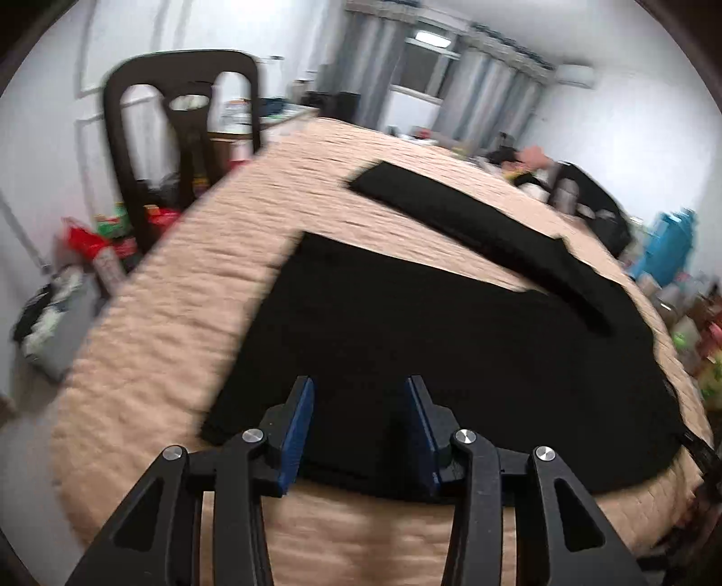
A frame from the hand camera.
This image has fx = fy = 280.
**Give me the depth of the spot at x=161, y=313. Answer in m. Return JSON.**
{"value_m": 0.127}

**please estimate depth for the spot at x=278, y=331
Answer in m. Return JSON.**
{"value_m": 0.141}

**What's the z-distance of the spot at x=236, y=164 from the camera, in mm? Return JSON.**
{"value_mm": 1383}

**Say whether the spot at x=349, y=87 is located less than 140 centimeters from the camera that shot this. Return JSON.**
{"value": false}

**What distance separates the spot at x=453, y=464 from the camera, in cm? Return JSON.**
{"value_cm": 6.7}

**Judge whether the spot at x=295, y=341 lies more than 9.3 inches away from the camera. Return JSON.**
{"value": false}

